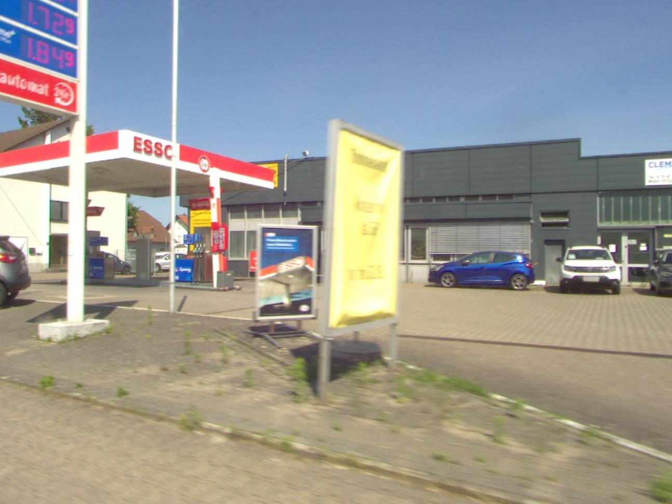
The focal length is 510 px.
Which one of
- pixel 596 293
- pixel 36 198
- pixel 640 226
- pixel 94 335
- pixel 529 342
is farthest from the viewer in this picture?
pixel 36 198

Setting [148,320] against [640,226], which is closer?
[148,320]

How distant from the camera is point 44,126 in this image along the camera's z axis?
33.4m

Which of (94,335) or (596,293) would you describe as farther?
(596,293)

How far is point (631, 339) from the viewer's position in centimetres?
825

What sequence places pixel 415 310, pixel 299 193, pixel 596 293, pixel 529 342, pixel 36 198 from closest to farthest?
1. pixel 529 342
2. pixel 415 310
3. pixel 596 293
4. pixel 299 193
5. pixel 36 198

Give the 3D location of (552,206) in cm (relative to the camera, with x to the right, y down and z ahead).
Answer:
(937, -194, 2287)

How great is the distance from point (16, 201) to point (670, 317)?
110 feet

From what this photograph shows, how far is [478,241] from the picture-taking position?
22083mm

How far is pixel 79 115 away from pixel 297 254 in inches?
150

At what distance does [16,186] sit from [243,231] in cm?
1540

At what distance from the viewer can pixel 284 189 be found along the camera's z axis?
2695 cm

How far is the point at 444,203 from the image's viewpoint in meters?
22.3

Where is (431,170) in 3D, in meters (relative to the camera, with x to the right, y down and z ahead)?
(4.46, -3.74, 24.50)

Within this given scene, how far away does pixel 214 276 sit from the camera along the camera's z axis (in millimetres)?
18269

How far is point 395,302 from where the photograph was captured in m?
5.17

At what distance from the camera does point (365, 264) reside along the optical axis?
465 cm

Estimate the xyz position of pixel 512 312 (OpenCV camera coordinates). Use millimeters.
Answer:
(4006, 1334, 11993)

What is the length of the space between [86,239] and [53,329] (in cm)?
133

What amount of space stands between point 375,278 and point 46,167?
16063 millimetres

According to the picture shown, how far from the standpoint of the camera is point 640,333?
29.1 ft

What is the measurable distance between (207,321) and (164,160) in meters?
9.47

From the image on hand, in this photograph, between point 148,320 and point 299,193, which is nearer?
point 148,320
